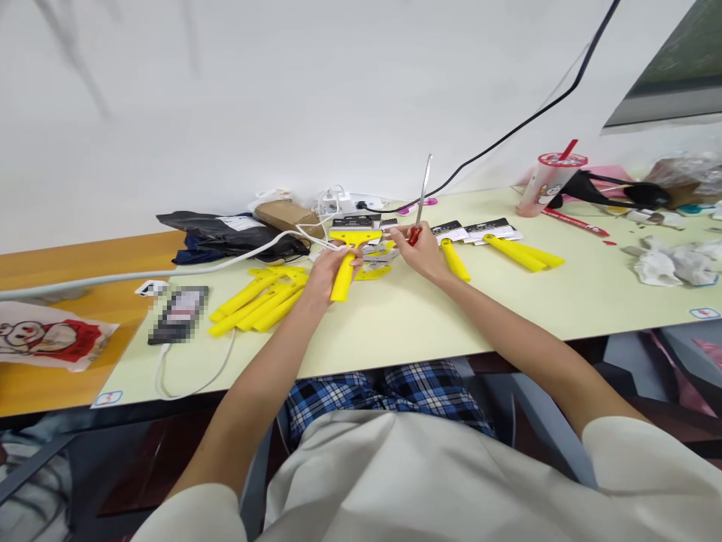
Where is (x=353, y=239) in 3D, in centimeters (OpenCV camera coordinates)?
(-1.4, -8.0, 45.3)

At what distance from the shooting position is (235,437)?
304 mm

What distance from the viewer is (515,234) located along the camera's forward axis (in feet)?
1.798

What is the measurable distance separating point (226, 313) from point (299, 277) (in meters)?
0.165

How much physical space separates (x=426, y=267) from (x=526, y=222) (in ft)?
1.316

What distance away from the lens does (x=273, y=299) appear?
0.492 metres

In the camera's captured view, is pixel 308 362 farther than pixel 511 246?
No

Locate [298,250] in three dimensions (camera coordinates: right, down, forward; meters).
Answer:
(-0.155, -0.066, 0.599)

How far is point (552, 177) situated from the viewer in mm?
511

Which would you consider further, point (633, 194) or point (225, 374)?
point (633, 194)

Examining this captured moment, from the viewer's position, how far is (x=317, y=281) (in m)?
0.414

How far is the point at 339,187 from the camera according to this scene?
635mm

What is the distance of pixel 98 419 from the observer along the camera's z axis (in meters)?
0.643

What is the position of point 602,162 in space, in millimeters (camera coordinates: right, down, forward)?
(694, -410, 656)

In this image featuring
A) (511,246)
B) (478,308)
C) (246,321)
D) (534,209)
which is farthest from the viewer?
(534,209)

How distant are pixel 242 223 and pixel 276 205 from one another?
0.105 meters

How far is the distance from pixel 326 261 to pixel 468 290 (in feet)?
0.828

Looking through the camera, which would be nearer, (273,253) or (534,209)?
(273,253)

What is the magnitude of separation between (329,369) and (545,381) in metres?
0.312

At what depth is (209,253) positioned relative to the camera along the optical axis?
24.21 inches

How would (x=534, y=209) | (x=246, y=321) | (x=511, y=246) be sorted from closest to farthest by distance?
(x=246, y=321) < (x=511, y=246) < (x=534, y=209)

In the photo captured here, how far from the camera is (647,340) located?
64.8cm

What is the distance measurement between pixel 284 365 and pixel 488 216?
0.669 m
